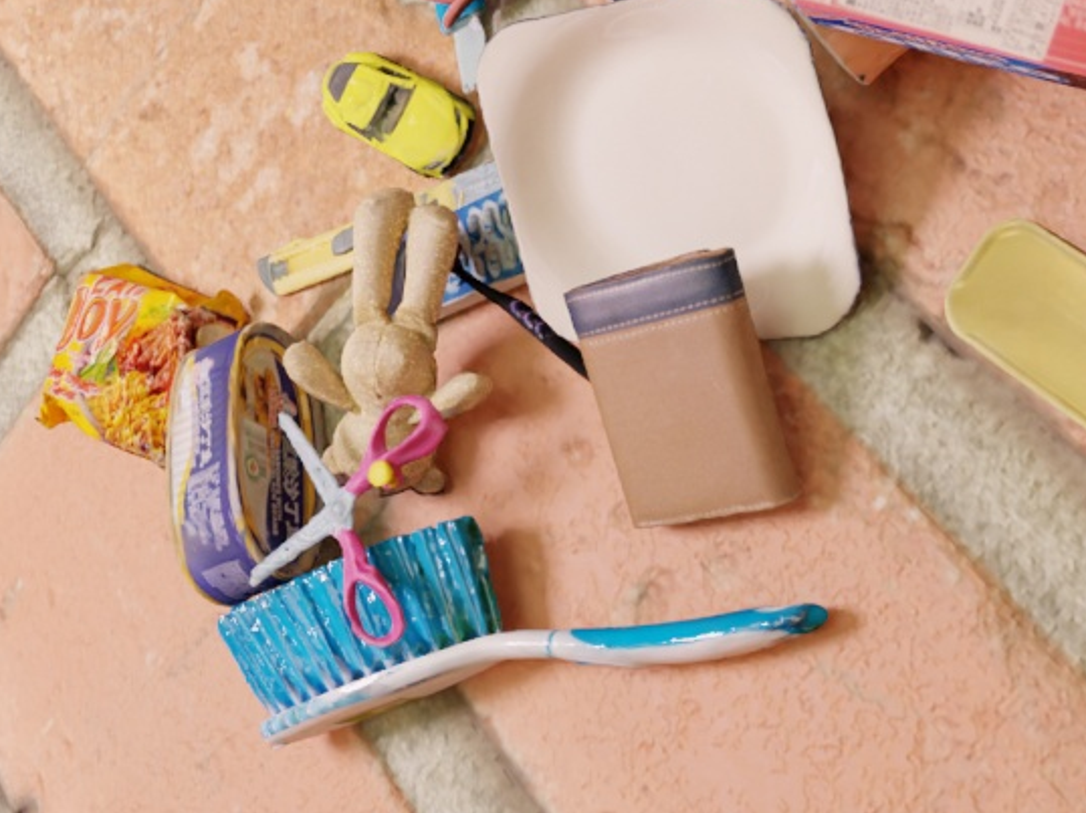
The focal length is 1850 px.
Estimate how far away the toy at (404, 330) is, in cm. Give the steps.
Edge pixels: (391, 189), (389, 492)
Real span: about 14.9 cm
Span in the image = sqrt((391 - 389)^2 + (492 - 189)^2) = 303 px
Depth = focal length * real span / span in the image = 1850 * 14.9 / 303 = 91.0 cm
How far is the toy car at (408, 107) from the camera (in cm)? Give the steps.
Edge pixels: (328, 70), (467, 150)
Real span: about 8.6 cm
Span in the image = sqrt((467 - 328)^2 + (150 - 70)^2) = 160 px
Depth = focal length * real span / span in the image = 1850 * 8.6 / 160 = 99.4 cm
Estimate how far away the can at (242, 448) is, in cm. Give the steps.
Edge pixels: (239, 329), (246, 599)
Real span: about 14.2 cm
Span in the image = sqrt((246 - 239)^2 + (599 - 329)^2) = 270 px
Depth = focal length * real span / span in the image = 1850 * 14.2 / 270 = 97.3 cm
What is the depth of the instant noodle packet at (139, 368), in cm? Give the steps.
Edge pixels: (171, 280), (116, 448)
Real span: about 10.2 cm
Span in the image = sqrt((171 - 116)^2 + (448 - 280)^2) = 177 px
Depth = focal length * real span / span in the image = 1850 * 10.2 / 177 = 106.6 cm
